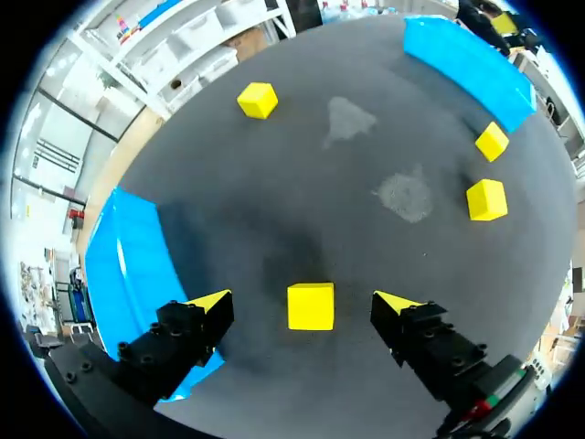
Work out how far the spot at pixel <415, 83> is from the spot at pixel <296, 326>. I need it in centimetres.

30.2 centimetres

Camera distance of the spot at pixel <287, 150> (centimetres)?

18.0 centimetres

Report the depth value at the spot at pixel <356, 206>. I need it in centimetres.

15.6 centimetres

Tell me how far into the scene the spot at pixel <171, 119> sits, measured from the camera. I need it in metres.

0.244 metres

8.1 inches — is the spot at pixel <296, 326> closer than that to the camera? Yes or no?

yes

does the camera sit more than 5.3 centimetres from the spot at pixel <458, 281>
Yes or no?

yes

